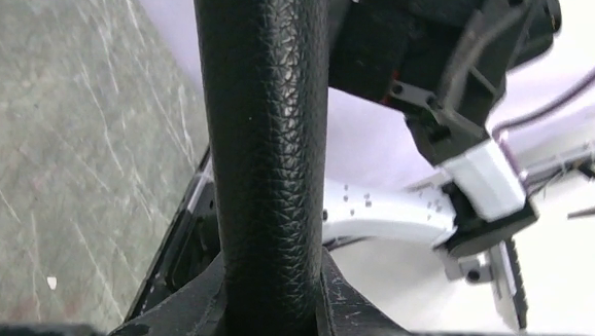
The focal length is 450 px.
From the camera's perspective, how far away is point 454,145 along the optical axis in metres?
0.38

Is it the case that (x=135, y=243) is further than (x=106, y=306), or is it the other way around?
(x=135, y=243)

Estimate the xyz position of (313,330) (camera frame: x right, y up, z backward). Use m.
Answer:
(0.003, -0.028, -0.075)

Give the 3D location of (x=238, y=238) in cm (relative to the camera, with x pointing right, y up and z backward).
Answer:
(-1.1, -1.3, -7.9)

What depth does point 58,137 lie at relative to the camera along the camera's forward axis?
1.285 feet

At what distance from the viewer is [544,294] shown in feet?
3.24

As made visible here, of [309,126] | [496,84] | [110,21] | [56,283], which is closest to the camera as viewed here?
[309,126]

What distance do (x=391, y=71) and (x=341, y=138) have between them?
52.7cm

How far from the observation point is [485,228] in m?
0.55

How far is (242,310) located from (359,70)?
0.663ft

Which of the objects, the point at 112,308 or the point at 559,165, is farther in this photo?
the point at 559,165

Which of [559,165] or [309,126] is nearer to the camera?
[309,126]

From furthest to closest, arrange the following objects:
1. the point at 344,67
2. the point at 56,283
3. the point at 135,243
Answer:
the point at 135,243 > the point at 56,283 > the point at 344,67

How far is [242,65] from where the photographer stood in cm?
6.8

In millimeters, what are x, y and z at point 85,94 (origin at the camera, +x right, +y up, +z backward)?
(-212, 74, -451)

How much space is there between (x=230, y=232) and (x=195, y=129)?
22.95 inches

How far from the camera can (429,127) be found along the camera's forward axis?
0.36 m

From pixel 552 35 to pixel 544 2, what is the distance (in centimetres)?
2.8

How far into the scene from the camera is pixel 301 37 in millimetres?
70

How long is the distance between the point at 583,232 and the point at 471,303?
0.39 m

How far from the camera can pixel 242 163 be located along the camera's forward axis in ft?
0.24

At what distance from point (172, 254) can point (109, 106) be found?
17.1cm

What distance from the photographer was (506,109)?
0.81m
